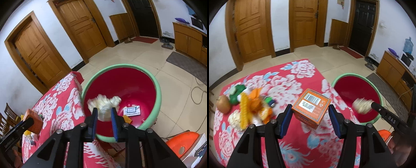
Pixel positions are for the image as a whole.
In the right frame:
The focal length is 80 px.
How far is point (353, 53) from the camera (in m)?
2.026
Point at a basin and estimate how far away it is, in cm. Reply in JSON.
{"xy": [344, 75], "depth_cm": 33.2}
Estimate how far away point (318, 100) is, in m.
0.113
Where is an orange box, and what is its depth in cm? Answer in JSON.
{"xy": [312, 103], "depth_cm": 11.0}
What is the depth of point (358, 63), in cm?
160.4
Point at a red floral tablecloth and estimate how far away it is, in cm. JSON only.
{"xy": [289, 82], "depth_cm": 27.8}
